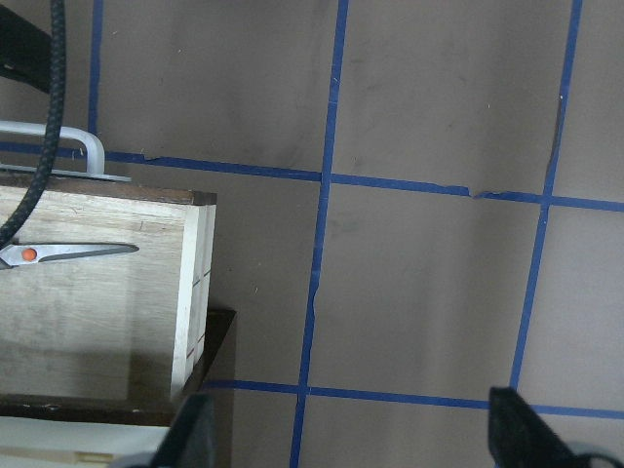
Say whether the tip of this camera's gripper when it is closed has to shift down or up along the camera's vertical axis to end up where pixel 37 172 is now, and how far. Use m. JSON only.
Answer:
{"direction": "up", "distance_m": 0.096}

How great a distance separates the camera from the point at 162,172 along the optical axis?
0.473 meters

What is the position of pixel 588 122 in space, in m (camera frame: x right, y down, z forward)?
(0.290, -0.120, 0.475)

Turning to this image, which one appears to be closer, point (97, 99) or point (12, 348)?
point (12, 348)

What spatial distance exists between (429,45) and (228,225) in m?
0.278

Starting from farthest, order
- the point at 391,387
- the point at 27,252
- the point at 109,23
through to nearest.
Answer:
the point at 391,387
the point at 109,23
the point at 27,252

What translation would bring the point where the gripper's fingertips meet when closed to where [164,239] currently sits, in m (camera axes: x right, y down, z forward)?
(-0.130, -0.055, 0.198)

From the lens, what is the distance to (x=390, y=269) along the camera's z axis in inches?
19.42

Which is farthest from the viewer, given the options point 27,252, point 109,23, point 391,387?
point 391,387

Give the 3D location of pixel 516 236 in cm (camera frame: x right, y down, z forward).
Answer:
(22.0, 0.1, 49.1)

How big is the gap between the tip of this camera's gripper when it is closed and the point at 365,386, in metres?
0.372

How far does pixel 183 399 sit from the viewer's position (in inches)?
12.44

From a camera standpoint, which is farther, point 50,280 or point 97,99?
point 97,99

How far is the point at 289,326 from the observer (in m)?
0.500

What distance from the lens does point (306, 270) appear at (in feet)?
1.611

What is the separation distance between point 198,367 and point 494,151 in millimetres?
362

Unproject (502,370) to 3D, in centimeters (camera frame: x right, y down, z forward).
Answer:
(21.5, 15.2, 51.3)

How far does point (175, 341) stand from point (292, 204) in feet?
0.688

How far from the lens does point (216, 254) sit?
1.597ft

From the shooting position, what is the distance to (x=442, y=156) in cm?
47.7

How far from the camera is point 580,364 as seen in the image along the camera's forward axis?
51.4 centimetres

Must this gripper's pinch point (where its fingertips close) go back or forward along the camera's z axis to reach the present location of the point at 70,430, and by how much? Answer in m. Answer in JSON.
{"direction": "forward", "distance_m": 0.125}

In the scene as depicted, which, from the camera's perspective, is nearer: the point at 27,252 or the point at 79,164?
the point at 27,252

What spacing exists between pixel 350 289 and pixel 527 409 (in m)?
0.368

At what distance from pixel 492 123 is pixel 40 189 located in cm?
41.5

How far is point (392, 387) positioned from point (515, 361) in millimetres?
142

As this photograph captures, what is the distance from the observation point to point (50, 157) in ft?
0.887
